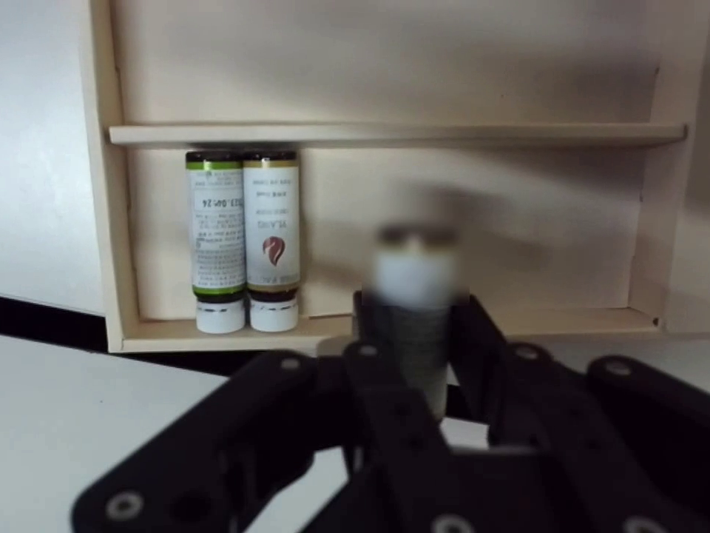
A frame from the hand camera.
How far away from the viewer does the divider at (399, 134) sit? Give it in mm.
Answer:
231 millimetres
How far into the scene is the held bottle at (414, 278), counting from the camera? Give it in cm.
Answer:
15.7 centimetres
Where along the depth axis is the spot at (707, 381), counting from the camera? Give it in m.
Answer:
0.294 metres
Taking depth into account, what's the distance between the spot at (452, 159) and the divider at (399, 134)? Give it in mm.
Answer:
32 millimetres
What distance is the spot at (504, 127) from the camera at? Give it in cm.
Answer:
22.9 centimetres
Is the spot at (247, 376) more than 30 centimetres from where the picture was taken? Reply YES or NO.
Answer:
NO
